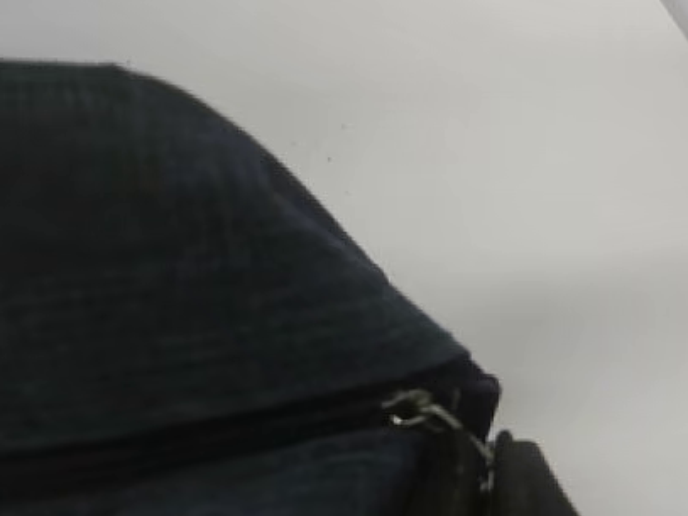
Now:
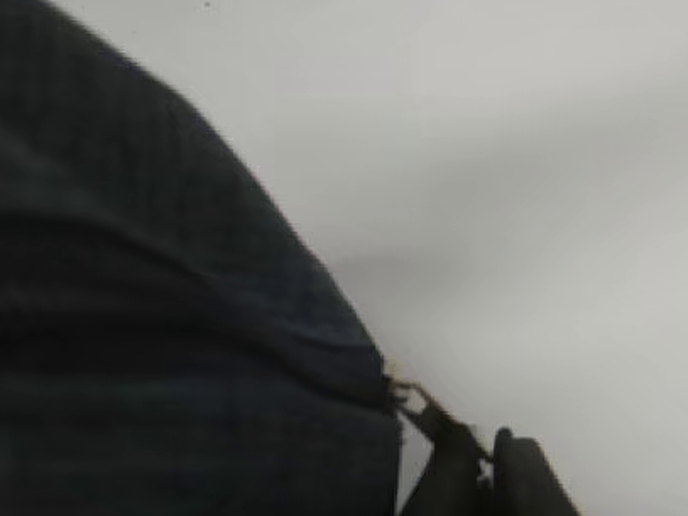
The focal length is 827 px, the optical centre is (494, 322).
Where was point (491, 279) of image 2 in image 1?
[555, 435]
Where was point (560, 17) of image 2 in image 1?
[634, 213]
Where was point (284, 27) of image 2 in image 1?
[406, 198]
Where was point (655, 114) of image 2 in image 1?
out of view
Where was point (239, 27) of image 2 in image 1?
[370, 194]
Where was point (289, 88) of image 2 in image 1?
[405, 250]
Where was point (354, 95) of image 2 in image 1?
[457, 261]
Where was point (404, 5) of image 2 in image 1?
[506, 189]
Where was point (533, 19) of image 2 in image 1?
[611, 212]
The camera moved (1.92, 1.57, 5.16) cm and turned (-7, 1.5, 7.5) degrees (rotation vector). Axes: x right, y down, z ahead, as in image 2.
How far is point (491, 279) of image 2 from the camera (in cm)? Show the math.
Same point in image 1: (555, 435)
Lens distortion: small
Without the rotation = (555, 435) rotated by (7, -1.5, -7.5) degrees = (540, 326)
Parallax in x = 540 - 491 = 49 px
Pixels from centre = 540 - 494 = 46 px
Depth = (focal length × move right - pixels from centre × move ahead) / parallax = (827 × 1.92 - 46 × 5.16) / 49 = (1587.84 - 237.36) / 49 = 1350.48 / 49 = 27.6 cm
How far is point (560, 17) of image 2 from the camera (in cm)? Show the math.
Same point in image 1: (634, 213)
Lens distortion: small
Without the rotation = (634, 213) rotated by (7, -1.5, -7.5) degrees = (593, 92)
Parallax in y = 92 - 17 = 75 px
Pixels from centre = 92 - 322 = -230 px
Depth = (focal length × move down - pixels from centre × move ahead) / parallax = (827 × 1.57 - (-230) × 5.16) / 75 = (1298.39 - (-1186.8)) / 75 = 2485.19 / 75 = 33.1 cm
